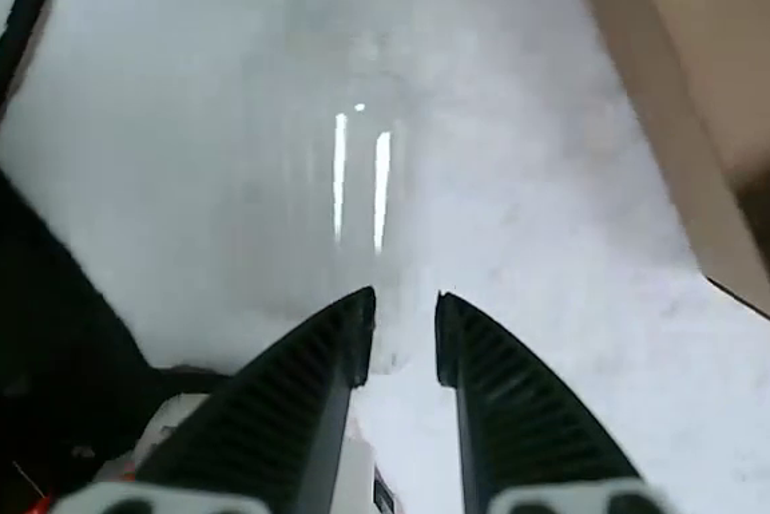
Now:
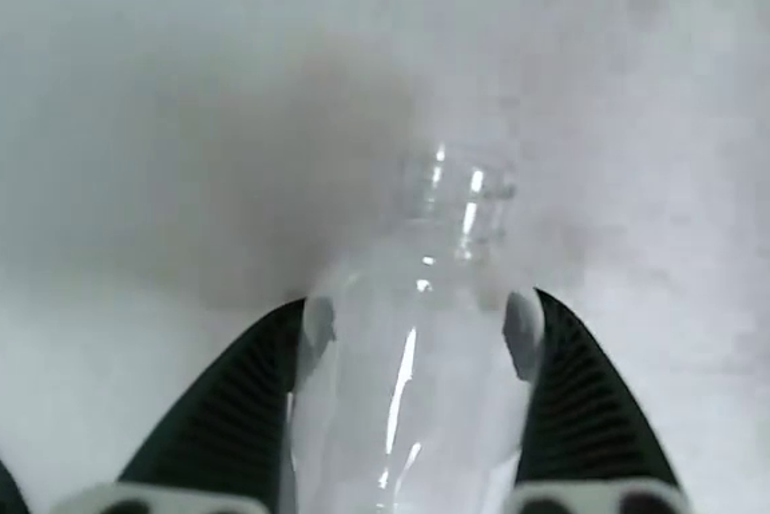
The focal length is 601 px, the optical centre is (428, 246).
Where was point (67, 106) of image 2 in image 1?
[138, 95]
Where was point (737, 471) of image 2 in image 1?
[574, 239]
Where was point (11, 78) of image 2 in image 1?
[105, 86]
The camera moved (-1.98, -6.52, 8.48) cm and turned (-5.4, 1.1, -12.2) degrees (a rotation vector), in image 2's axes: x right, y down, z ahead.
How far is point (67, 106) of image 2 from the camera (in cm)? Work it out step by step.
Match in image 1: (138, 95)
Lens distortion: small
Without the rotation = (138, 95) rotated by (5.4, -1.1, 12.2) degrees = (160, -31)
Shift in y = -31 − 106 = -137 px
Pixels from centre = -31 − 246 = -277 px
Depth = (focal length × move down − pixels from centre × move ahead) ÷ shift = (601 × (-6.52) − (-277) × 8.48) ÷ (-137) = (-3918.52 − (-2348.96)) ÷ (-137) = -1569.56 ÷ (-137) = 11.5 cm
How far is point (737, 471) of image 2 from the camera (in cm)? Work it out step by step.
Match in image 1: (574, 239)
Lens distortion: small
Without the rotation = (574, 239) rotated by (5.4, -1.1, 12.2) degrees = (567, 213)
Shift in y = 213 − 471 = -258 px
Pixels from centre = 213 − 246 = -33 px
Depth = (focal length × move down − pixels from centre × move ahead) ÷ shift = (601 × (-6.52) − (-33) × 8.48) ÷ (-258) = (-3918.52 − (-279.84)) ÷ (-258) = -3638.68 ÷ (-258) = 14.1 cm
